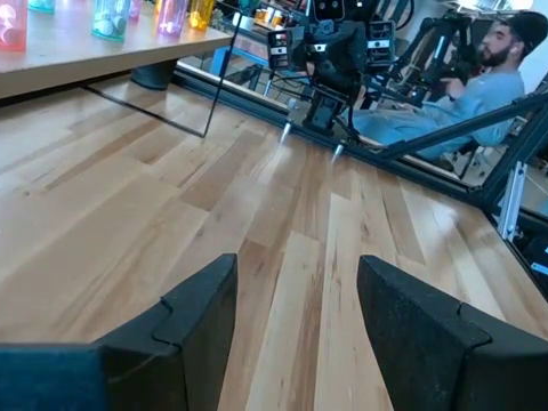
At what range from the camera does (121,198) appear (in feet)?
1.176

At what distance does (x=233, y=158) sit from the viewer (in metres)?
0.525

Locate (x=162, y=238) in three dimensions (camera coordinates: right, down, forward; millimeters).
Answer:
(-100, 29, 331)

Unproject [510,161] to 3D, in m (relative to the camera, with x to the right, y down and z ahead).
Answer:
(0.440, -0.081, 0.686)

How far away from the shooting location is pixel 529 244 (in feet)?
2.409

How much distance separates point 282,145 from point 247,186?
194mm

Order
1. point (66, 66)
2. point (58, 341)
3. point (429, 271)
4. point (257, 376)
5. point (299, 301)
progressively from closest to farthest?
point (66, 66) → point (58, 341) → point (257, 376) → point (299, 301) → point (429, 271)

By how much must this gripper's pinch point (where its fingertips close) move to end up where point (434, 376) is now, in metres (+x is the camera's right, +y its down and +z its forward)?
(0.021, 0.012, -0.040)

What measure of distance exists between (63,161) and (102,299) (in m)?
0.190

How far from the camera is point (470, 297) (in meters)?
0.432

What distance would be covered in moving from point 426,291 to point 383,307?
0.042ft

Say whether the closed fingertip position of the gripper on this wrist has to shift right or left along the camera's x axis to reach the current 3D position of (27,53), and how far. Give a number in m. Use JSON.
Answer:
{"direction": "left", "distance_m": 0.133}

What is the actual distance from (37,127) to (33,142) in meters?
0.037

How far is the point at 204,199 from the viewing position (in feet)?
1.340

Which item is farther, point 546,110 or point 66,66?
point 546,110

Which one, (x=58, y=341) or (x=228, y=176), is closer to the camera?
(x=58, y=341)

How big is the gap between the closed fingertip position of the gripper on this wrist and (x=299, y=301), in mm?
224

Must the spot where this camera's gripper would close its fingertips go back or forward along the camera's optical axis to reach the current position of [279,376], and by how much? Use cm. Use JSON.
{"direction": "forward", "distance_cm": 14.5}

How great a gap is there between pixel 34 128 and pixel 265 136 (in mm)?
351

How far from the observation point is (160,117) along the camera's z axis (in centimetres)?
56.1

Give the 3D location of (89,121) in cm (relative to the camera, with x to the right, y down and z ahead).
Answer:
(-23.5, -10.7, 46.8)

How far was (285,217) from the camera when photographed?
43.9 cm

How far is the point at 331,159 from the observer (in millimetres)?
670

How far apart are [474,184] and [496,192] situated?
55 mm

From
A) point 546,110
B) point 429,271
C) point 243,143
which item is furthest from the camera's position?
point 546,110

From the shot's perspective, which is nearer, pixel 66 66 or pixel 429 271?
pixel 66 66

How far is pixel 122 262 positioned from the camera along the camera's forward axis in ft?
0.956
